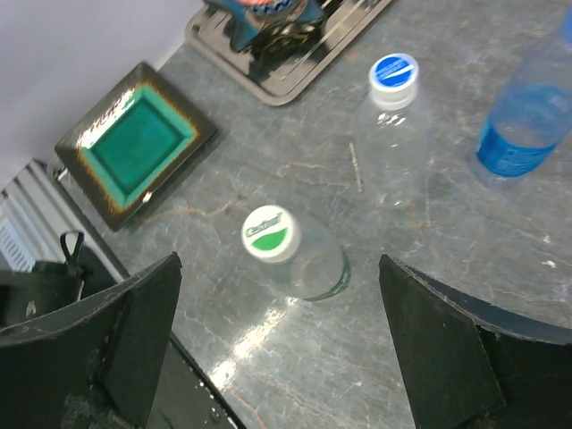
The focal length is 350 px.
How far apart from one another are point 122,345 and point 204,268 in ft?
1.200

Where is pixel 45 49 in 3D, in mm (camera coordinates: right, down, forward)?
(-352, -244, 508)

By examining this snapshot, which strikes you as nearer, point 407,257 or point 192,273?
point 407,257

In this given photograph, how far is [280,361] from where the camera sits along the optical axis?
397mm

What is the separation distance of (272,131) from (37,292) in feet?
1.092

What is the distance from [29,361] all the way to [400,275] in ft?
0.349

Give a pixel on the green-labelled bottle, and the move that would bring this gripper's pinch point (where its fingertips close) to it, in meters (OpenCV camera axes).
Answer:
(290, 253), offset (0.006, 0.002, 0.056)

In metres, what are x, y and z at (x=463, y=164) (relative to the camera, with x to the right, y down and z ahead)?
(0.209, -0.060, 0.405)

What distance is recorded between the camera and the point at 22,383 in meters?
0.060

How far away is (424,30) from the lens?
0.468 meters

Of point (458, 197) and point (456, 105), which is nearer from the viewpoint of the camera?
point (458, 197)

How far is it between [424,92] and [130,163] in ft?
1.395

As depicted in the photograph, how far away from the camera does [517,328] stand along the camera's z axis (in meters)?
0.074

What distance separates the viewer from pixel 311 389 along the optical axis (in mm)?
381

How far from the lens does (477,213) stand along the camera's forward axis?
0.386 metres

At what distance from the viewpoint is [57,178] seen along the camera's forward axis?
574 millimetres

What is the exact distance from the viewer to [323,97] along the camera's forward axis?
48.0 cm

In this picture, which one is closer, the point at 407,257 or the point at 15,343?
the point at 15,343
